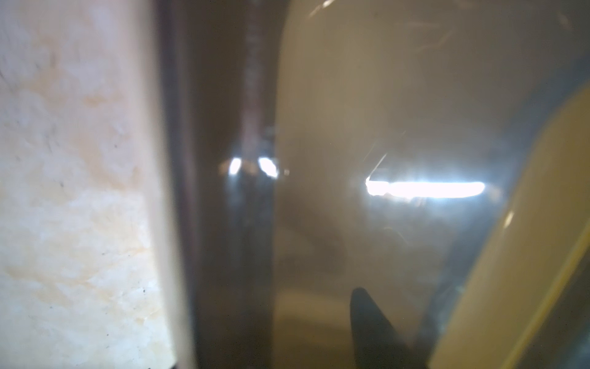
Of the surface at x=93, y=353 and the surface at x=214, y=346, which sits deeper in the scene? surface at x=93, y=353
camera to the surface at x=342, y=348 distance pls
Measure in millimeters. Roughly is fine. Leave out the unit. 140
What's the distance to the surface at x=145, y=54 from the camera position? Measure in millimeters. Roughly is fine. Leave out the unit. 153
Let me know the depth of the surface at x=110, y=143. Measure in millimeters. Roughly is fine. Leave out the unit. 157
